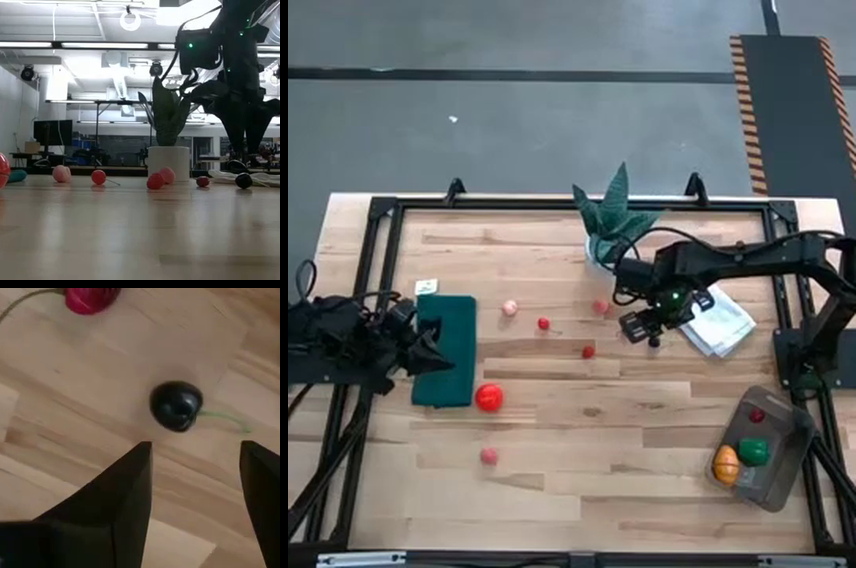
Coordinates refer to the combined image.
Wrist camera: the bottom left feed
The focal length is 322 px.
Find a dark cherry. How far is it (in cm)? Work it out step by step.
Position in the image: (176, 406)
Edge pixels: (150, 393), (198, 415)
Size in pixels = sqrt((198 - 150)^2 + (415 - 393)^2) = 53 px
Real size ≈ 2.4 cm
Distance = focal length * real size / size in pixels = 322 * 2.4 / 53 = 14.6 cm
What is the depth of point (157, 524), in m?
0.202
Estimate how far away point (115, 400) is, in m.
0.167
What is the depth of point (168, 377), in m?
0.160
